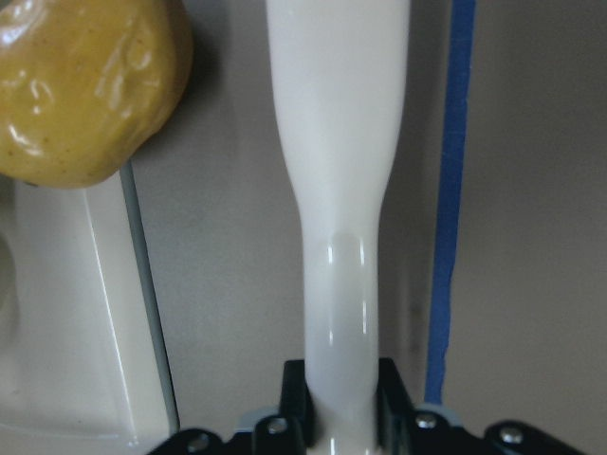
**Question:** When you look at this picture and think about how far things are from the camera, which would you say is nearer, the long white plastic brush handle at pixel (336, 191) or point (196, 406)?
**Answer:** the long white plastic brush handle at pixel (336, 191)

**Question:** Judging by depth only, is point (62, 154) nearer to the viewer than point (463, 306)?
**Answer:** yes

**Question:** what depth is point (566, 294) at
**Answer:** 204mm

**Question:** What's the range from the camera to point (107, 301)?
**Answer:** 212mm

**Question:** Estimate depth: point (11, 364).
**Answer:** 220mm

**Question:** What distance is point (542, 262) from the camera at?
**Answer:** 202mm

